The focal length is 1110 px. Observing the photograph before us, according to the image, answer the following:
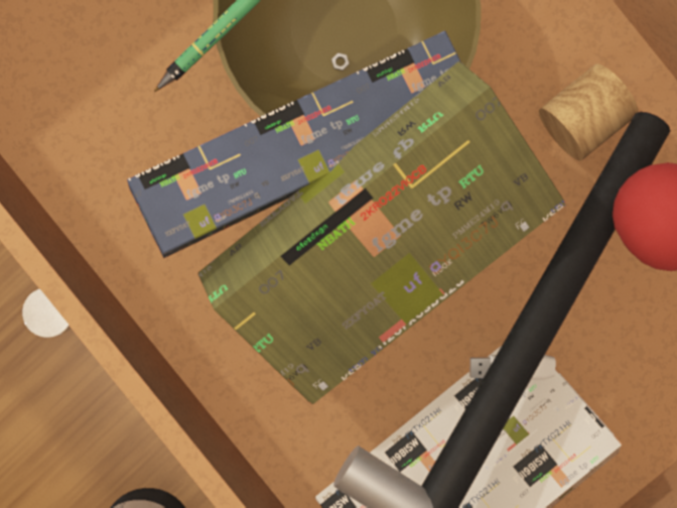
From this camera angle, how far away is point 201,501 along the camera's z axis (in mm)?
723

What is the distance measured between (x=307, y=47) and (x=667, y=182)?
0.244 meters

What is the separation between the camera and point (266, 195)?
61.7 cm

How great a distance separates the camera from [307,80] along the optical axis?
0.721m

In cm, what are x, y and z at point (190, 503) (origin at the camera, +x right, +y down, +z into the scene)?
(-9.6, 16.2, 72.2)

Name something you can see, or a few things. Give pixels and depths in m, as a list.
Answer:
- box (383, 235): 0.615 m
- cylinder (588, 112): 0.689 m

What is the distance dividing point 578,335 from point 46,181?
1.184 feet

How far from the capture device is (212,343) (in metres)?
0.721

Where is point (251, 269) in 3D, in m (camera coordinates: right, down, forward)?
(-0.048, 0.009, 0.605)

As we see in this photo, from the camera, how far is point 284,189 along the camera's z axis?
61.8cm

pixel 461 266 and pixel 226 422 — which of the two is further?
pixel 226 422

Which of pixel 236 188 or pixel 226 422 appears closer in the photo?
pixel 236 188

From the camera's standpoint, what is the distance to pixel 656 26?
70.4 centimetres

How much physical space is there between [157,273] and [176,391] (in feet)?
0.289

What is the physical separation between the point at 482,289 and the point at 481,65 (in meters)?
0.147

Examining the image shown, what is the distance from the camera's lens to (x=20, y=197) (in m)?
0.672

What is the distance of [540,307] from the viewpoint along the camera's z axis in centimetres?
65.2
